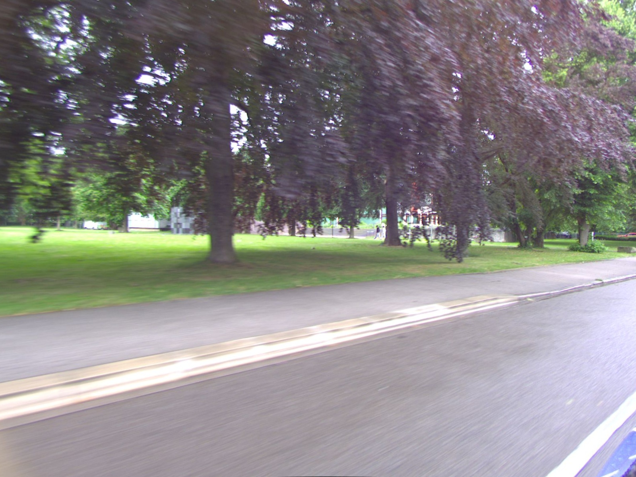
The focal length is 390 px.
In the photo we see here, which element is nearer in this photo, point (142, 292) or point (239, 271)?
point (142, 292)

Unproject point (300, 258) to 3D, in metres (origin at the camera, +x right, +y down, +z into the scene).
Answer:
(-0.68, 0.78, 15.59)

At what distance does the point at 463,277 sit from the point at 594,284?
455cm

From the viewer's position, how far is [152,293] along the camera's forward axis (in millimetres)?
7516

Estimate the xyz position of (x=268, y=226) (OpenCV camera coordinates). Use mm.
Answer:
(-2537, -614, 20546)

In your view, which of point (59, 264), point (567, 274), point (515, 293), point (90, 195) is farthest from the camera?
point (90, 195)

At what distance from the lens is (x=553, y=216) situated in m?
31.1

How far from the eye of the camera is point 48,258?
47.4 feet

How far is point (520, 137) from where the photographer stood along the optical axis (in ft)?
34.6

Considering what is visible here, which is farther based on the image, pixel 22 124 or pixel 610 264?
pixel 610 264

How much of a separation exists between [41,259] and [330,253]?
11358 mm

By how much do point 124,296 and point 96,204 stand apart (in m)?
46.5

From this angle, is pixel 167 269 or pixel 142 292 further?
pixel 167 269

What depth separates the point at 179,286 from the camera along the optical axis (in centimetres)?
831

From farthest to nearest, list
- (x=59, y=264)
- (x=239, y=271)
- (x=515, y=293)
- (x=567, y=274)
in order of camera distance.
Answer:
(x=567, y=274) > (x=59, y=264) > (x=239, y=271) > (x=515, y=293)

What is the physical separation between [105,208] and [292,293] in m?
46.7

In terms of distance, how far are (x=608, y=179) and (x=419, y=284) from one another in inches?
949

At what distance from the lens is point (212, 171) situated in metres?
11.8

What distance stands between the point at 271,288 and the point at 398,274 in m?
4.48

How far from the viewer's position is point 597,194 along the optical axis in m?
26.4

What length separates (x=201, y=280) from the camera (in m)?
9.31

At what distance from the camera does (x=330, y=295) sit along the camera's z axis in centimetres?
795

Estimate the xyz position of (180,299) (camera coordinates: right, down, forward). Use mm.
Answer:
(-2431, 1044, 7060)
